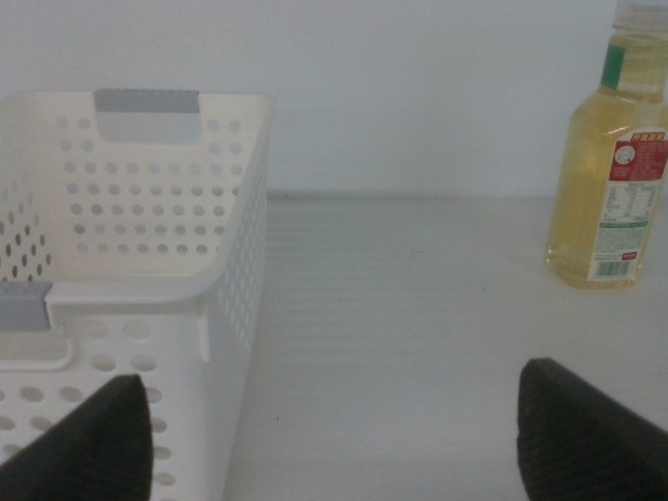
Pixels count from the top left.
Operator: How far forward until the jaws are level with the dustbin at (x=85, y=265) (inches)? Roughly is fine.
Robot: 14 in.
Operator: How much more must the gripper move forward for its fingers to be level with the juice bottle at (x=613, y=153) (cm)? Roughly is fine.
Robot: 32 cm.
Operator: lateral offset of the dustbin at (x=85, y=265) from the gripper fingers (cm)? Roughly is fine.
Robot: 18 cm to the left.
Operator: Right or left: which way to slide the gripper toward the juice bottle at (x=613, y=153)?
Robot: Right.
